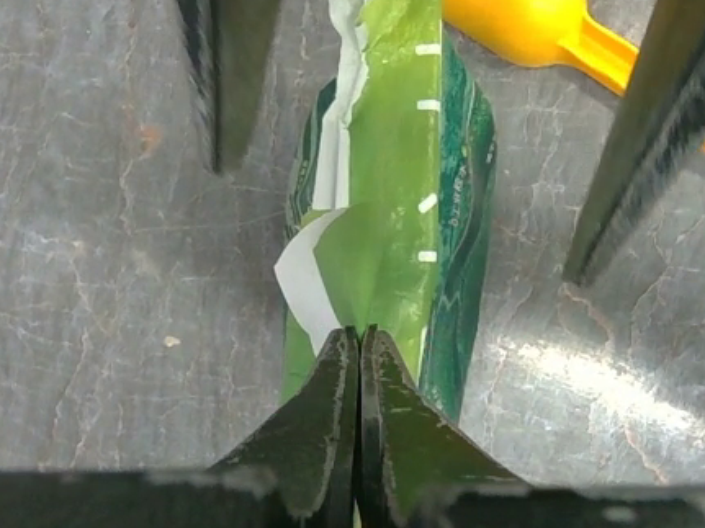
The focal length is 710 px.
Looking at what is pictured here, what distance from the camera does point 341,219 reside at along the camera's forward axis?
0.551ft

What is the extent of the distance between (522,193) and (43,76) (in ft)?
0.997

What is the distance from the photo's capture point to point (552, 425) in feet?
1.363

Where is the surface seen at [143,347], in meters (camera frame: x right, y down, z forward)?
(-0.132, 0.053, 0.449)

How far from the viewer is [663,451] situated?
1.336 feet

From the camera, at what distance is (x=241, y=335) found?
43.9 cm

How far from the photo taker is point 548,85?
40.0 centimetres

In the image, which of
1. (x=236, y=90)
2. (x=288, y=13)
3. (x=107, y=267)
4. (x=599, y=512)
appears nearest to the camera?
(x=599, y=512)

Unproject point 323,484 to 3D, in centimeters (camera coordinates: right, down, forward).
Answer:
(-0.3, 2.3, 7.4)

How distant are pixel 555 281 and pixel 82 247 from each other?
0.957 feet

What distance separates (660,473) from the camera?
16.08 inches

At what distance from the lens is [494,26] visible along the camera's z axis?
37.6 cm

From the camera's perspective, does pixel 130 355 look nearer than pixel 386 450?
No

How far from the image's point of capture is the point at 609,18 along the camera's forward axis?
0.392 metres

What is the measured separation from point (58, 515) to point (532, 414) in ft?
1.342

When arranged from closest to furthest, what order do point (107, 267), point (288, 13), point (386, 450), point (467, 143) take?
point (386, 450) < point (467, 143) < point (288, 13) < point (107, 267)

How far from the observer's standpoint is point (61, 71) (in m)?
0.442

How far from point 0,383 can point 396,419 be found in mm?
442

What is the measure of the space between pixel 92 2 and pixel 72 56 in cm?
3.5

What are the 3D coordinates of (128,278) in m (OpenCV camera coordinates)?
(-0.140, 0.009, 0.447)

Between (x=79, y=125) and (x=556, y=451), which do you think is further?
(x=79, y=125)

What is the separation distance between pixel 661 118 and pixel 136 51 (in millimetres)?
387
